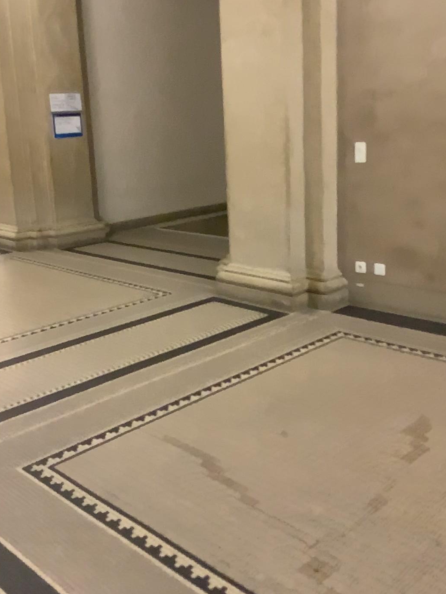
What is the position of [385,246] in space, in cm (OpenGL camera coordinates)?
(119, 38, -501)

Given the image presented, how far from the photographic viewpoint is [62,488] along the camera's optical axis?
283 cm

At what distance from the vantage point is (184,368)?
406cm

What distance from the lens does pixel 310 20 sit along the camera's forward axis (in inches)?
186

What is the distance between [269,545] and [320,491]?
400 millimetres

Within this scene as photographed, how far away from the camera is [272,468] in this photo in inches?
115

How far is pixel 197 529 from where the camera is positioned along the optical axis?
100.0 inches

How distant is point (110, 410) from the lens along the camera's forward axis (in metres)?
3.53

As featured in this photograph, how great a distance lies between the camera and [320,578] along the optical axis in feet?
7.45

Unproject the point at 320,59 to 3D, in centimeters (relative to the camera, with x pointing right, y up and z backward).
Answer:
(70, 170, -476)

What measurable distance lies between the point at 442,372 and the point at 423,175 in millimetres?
1461

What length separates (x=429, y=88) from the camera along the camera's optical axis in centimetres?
445

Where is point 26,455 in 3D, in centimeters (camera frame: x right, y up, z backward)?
(-89, -72, -311)

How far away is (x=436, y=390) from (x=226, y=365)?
1186 mm

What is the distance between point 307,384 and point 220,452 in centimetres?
87

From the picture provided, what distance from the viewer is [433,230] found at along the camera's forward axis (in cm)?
469
